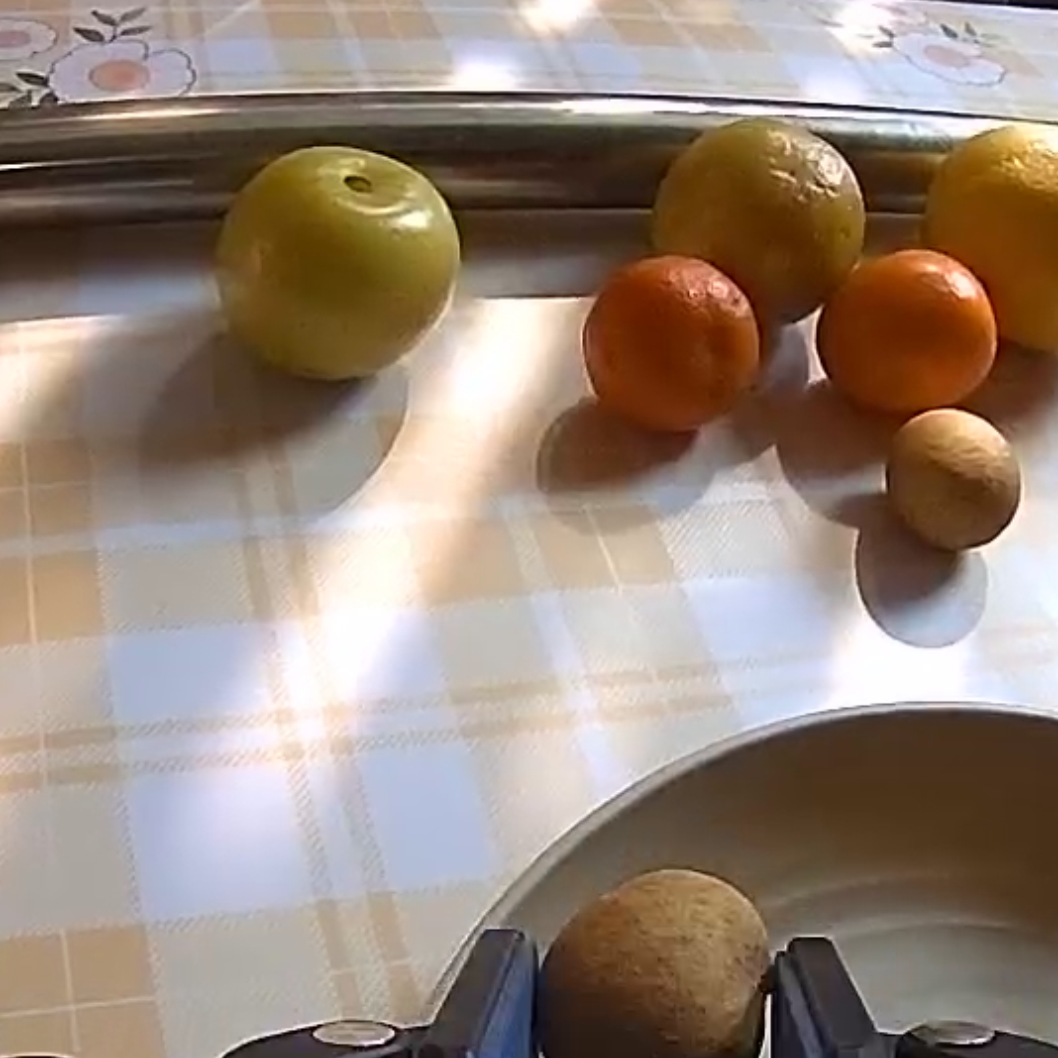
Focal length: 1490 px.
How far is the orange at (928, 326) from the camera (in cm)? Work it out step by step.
True size ≈ 3.9 cm
Endpoints: (818, 357), (990, 310)
Size in the image = sqrt((990 - 818)^2 + (357 - 310)^2) = 178 px
Depth = focal length * true size / size in the image = 1490 * 3.9 / 178 = 32.6 cm
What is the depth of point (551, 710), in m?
0.249
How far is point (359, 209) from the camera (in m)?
0.264
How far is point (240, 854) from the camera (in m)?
0.217
